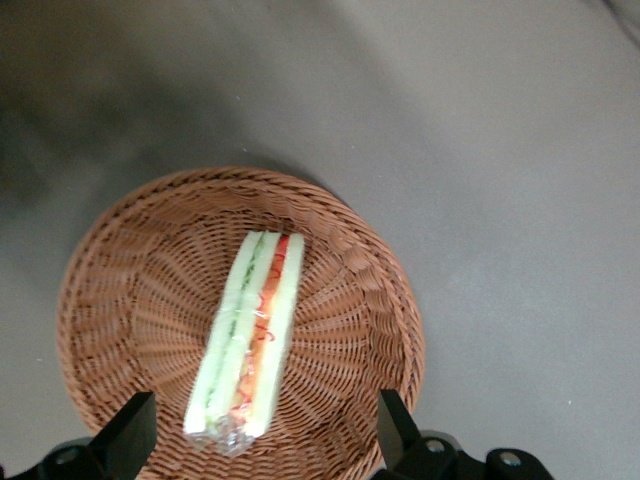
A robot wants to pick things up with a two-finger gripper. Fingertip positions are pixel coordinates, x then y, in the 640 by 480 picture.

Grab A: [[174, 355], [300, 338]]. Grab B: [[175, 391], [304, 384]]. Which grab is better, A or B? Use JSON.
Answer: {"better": "B", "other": "slips"}

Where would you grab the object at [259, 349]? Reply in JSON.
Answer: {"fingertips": [[176, 369], [302, 394]]}

